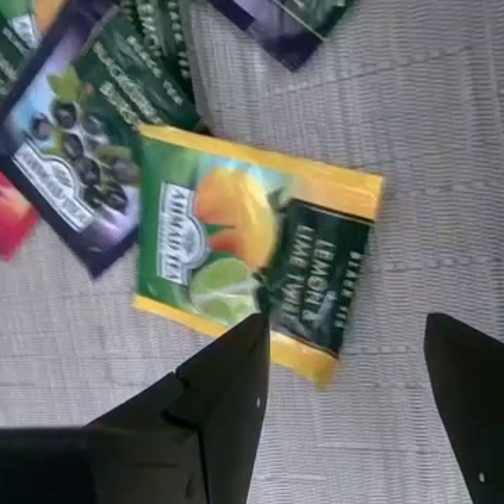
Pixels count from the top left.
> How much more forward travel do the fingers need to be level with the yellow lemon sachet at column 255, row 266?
0.028 meters
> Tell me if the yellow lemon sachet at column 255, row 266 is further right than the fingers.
no
